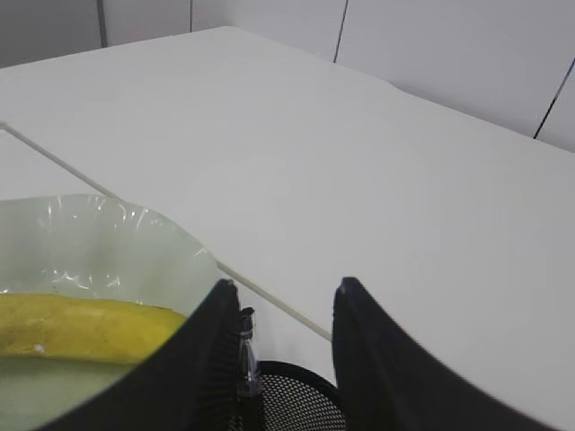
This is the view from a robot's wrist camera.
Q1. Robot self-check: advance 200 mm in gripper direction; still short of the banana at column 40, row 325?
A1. No

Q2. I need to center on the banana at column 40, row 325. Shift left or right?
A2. I'd say left.

